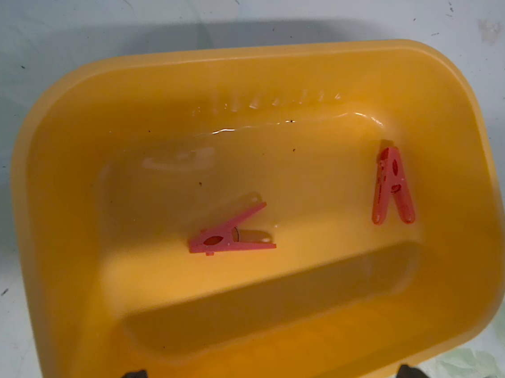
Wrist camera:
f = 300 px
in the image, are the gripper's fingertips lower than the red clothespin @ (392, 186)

yes

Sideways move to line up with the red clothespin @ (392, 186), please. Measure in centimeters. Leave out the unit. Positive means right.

+9.2

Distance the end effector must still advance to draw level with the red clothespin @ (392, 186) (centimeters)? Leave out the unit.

14.7

